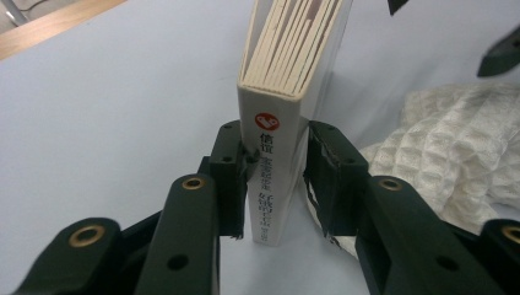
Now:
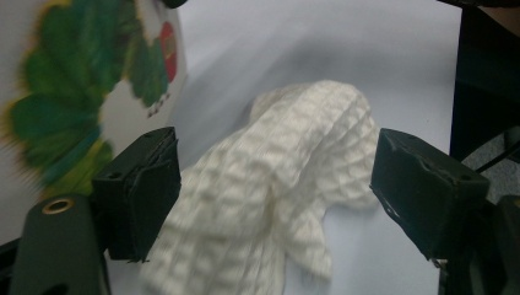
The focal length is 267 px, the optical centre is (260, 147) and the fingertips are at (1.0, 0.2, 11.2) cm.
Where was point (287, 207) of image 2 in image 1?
[479, 188]
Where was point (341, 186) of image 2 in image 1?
[514, 182]
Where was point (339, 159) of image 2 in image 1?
[516, 155]
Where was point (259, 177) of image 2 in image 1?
[455, 160]
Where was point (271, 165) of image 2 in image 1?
[474, 148]
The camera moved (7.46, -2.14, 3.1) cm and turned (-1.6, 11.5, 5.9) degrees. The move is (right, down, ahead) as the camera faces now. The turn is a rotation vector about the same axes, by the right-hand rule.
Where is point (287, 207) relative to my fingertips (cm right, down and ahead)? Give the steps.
In image 1: (479, 188)
Lens distortion: small
With the camera's turn undone = (479, 188) rotated by (1.6, -11.5, -5.9) degrees = (403, 158)
Disparity in x = 403 − 287 = 116 px
Pixels from centre = 403 − 260 = 143 px
Depth = (focal length × move right − pixels from centre × move ahead) / disparity = (267 × 7.46 − 143 × 3.1) / 116 = (1991.82 − 443.3) / 116 = 1548.52 / 116 = 13.3 cm
Right of the camera = (x − centre x) × depth / focal length = (287 − 260) × 13.3 / 267 = 1.3 cm
Down from the camera = (y − centre y) × depth / focal length = (207 − 147) × 13.3 / 267 = 3.0 cm
From the fingertips = (right, down, depth) − fingertips = (1.3, 3.0, 13.3) − (1.0, 0.2, 11.2) = (0.3, 2.8, 2.1) cm
Is that point where the fingertips would close? no
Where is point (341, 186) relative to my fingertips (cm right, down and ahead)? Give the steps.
In image 1: (514, 182)
Lens distortion: small
With the camera's turn undone = (514, 182) rotated by (1.6, -11.5, -5.9) degrees = (428, 150)
Disparity in x = 428 − 341 = 87 px
Pixels from centre = 428 − 260 = 168 px
Depth = (focal length × move right − pixels from centre × move ahead) / disparity = (267 × 7.46 − 168 × 3.1) / 87 = (1991.82 − 520.8) / 87 = 1471.02 / 87 = 16.9 cm
Right of the camera = (x − centre x) × depth / focal length = (341 − 260) × 16.9 / 267 = 5.1 cm
Down from the camera = (y − centre y) × depth / focal length = (186 − 147) × 16.9 / 267 = 2.5 cm
From the fingertips = (right, down, depth) − fingertips = (5.1, 2.5, 16.9) − (1.0, 0.2, 11.2) = (4.1, 2.3, 5.7) cm
Is that point where the fingertips would close? no
